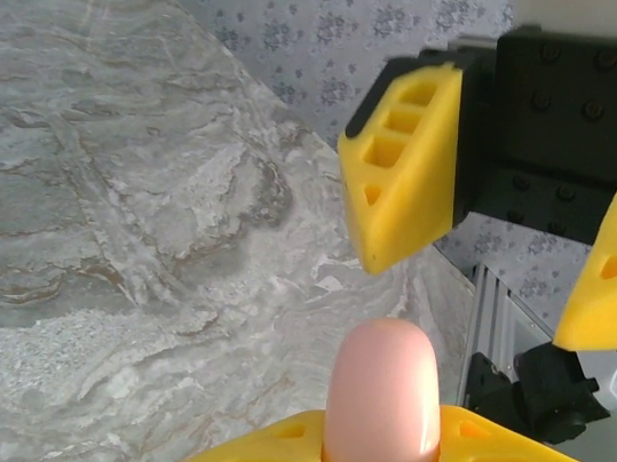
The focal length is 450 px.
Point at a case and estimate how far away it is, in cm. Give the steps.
Position in the image: (384, 405)
Edge pixels: (324, 429), (440, 429)
Apparent size = 440 - 324 = 116 px
Physical size ~ 1.8 cm
Depth = focal length * physical size / apparent size = 450 * 1.8 / 116 = 7.0 cm
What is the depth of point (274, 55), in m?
0.67
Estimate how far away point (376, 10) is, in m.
0.60
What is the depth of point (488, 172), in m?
0.16
